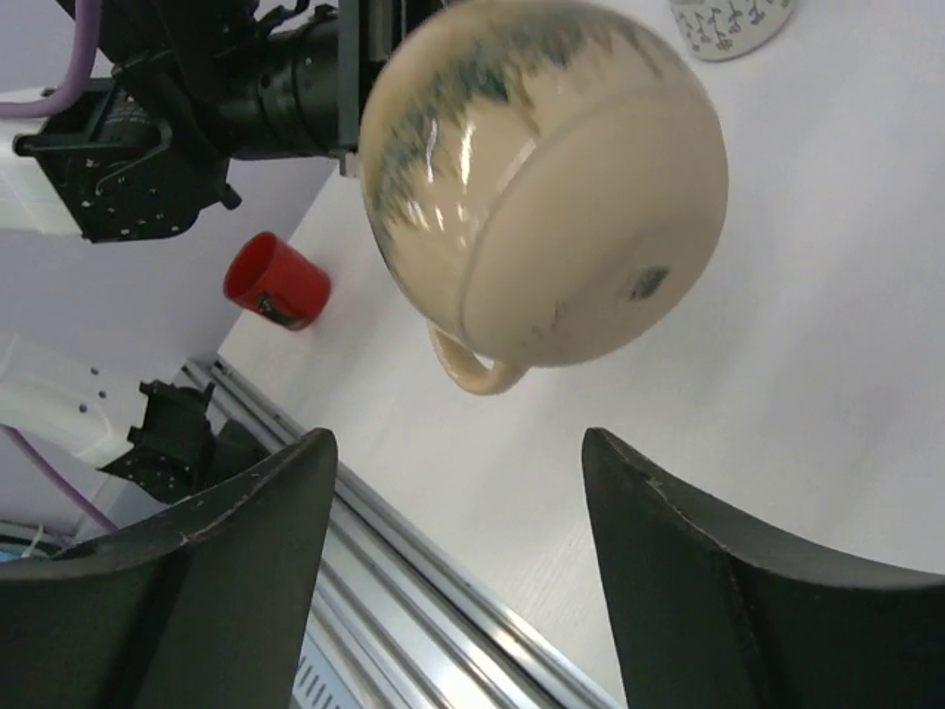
Input: How far are the pincers' tips from the white mug at (719, 30)?
Output: Approximately 44.9cm
